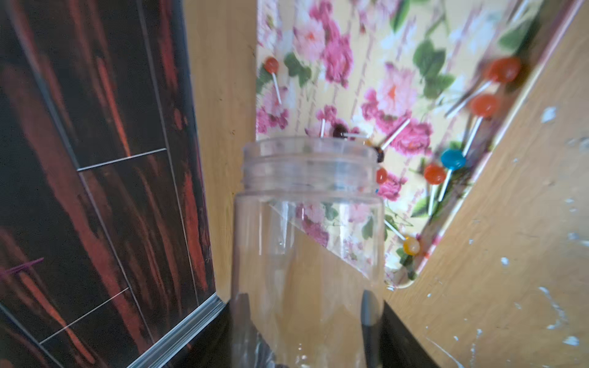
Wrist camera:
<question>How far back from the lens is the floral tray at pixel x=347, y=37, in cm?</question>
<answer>16.6</answer>
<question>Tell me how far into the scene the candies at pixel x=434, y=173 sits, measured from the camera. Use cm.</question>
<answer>16.2</answer>
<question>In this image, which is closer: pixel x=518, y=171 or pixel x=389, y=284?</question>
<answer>pixel x=518, y=171</answer>
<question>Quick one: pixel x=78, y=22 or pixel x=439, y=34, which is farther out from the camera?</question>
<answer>pixel x=78, y=22</answer>
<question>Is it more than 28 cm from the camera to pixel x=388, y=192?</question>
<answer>no</answer>
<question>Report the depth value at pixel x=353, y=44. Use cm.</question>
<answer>16.5</answer>
